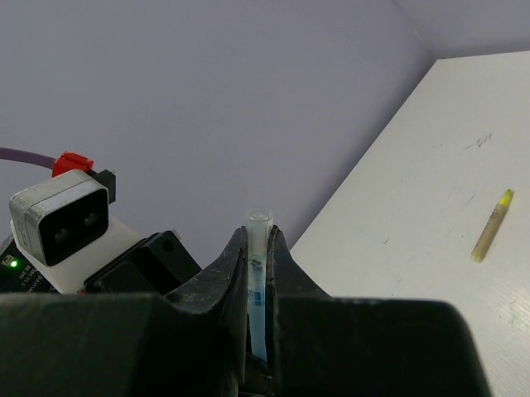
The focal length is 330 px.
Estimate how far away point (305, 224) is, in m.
0.788
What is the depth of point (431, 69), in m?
0.713
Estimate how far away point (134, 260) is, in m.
0.202
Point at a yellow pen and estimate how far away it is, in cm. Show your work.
Pixel: (492, 225)
Endpoints: (475, 260), (511, 189)
Size in pixels = √((511 − 475)² + (260 − 189)²) = 80 px
True size ≈ 10.6 cm
Distance from the camera = focal length × true size ÷ size in pixels = 330 × 10.6 ÷ 80 = 43.7 cm
